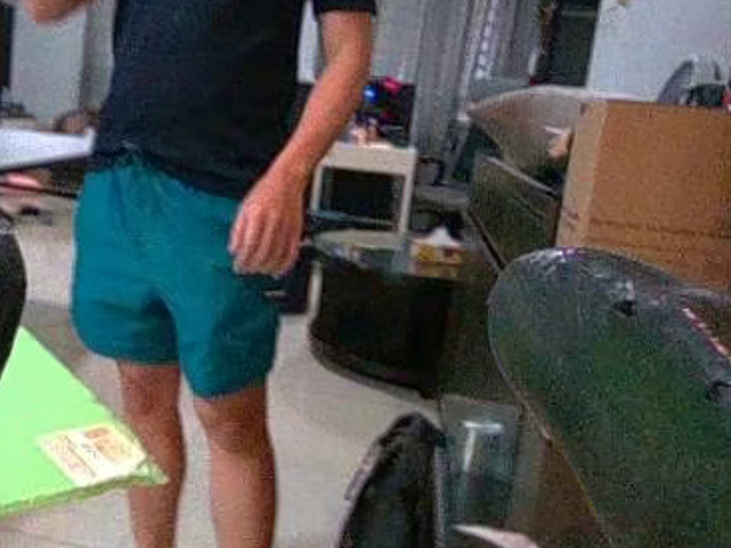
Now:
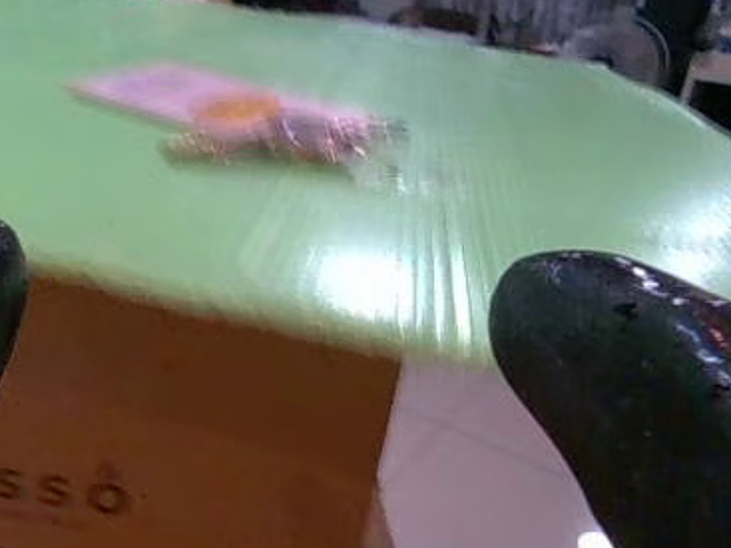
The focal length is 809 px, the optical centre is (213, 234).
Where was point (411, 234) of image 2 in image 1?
out of view
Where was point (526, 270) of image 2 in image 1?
on the gripper
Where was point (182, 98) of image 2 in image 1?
out of view
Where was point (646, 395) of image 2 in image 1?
on the gripper
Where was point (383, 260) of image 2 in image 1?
out of view
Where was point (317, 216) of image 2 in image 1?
out of view
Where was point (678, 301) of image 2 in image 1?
on the gripper
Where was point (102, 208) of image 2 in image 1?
out of view
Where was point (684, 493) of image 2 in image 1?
on the gripper
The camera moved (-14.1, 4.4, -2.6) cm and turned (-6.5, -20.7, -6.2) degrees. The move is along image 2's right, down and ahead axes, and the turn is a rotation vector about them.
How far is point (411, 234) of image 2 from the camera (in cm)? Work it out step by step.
Same point in image 1: out of view, so can't triangulate
Estimated depth ≈ 20.8 cm
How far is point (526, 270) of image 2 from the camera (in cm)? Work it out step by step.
Same point in image 1: it moves with the camera, so can't triangulate
Estimated depth ≈ 9.9 cm
